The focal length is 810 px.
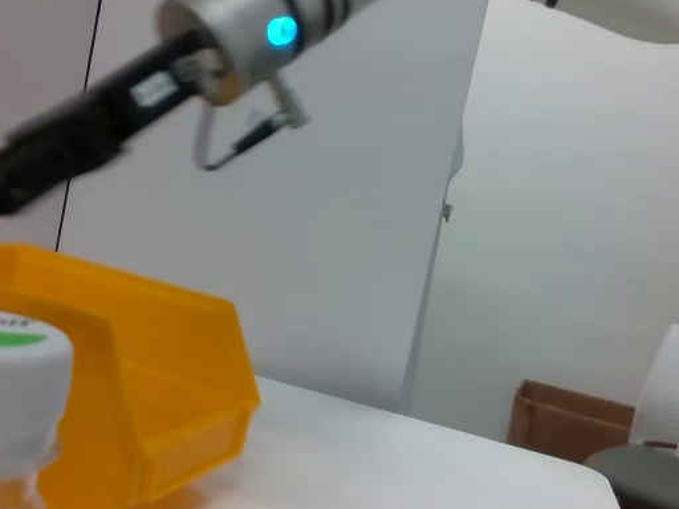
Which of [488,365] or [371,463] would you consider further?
[488,365]

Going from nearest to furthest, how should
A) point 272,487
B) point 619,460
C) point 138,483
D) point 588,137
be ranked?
point 138,483
point 272,487
point 619,460
point 588,137

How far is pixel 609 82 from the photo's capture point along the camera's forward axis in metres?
2.532

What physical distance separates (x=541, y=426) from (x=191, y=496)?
2.275 metres

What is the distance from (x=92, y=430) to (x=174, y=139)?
508 mm

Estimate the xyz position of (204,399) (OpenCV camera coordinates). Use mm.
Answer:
(-91, 98, 542)

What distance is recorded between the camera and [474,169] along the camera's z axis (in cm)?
260.0

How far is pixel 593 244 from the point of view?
8.474 feet

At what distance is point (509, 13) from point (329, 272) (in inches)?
75.83

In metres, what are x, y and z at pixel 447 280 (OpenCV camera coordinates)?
(0.350, 0.084, 2.641)

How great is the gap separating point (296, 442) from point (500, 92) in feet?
6.841

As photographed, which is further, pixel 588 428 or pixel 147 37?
pixel 588 428

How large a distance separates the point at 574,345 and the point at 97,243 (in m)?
2.021

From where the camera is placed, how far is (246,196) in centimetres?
87.2

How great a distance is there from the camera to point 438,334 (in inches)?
104.70

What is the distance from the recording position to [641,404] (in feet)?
8.081

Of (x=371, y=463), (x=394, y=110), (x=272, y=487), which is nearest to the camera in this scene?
(x=272, y=487)

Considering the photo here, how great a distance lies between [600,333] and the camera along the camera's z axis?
260.5cm

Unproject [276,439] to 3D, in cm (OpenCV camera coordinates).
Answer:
(-5.2, 15.3, 66.6)

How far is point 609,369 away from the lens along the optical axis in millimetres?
2612

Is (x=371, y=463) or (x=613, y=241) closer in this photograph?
(x=371, y=463)

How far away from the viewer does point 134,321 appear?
565mm

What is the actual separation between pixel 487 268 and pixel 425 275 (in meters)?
1.806
